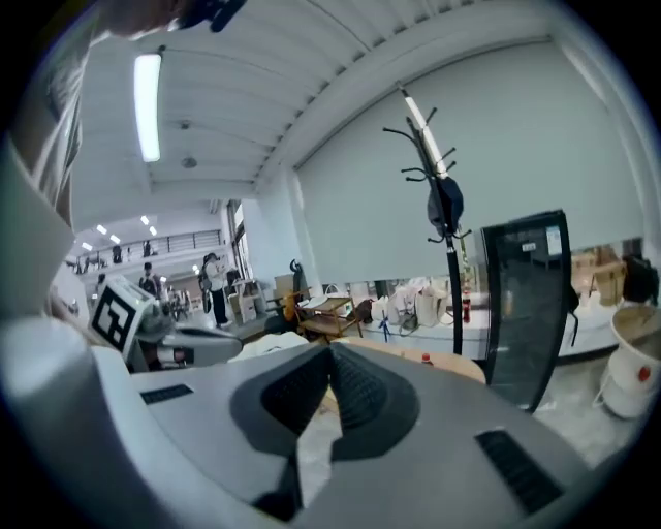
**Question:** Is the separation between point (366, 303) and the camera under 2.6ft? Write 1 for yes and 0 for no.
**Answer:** 0

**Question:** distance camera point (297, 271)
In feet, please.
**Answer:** 6.8

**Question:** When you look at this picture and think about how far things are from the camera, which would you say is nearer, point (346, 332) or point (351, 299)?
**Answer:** point (351, 299)

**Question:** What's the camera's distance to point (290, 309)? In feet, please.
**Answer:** 5.9

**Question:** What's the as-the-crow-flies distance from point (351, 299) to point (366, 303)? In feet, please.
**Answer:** 0.9

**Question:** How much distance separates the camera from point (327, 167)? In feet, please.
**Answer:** 5.7

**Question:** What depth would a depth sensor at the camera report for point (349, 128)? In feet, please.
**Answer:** 4.6

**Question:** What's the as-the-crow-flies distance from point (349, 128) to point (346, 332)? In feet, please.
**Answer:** 7.5

